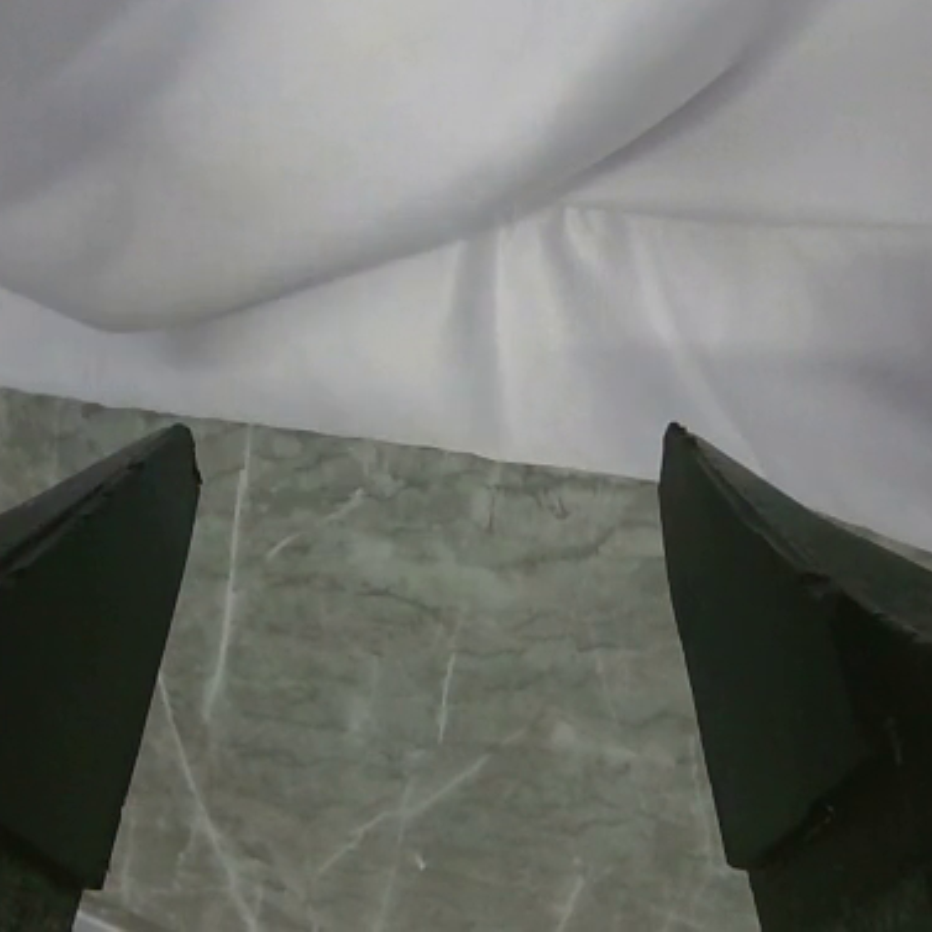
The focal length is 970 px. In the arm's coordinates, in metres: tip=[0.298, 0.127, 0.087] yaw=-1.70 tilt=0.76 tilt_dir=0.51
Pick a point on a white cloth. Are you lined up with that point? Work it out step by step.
White cloth: pixel (505, 102)
Going straight down, the gripper lands at: (603, 338)
Offset right in the picture ≈ -0.013 m
Offset up in the picture ≈ 0.050 m
Picture right, in the arm's axes = (cos(yaw), sin(yaw)) = (cos(-1.70), sin(-1.70)) = (-0.129, -0.992)
Picture up, in the arm's axes = (-sin(yaw), cos(yaw)) = (0.992, -0.129)
Move = offset right · picture right + offset up · picture up = -0.013 · (-0.129, -0.992) + 0.050 · (0.992, -0.129) = (0.051, 0.006) m
Goal = tip + move = (0.298, 0.127) + (0.051, 0.006) = (0.349, 0.133) m
Length of the move = √(0.051² + 0.006²) = 0.051 m
Lined up (within 0.02 m)? 0.051 ≥ 0.02, so no
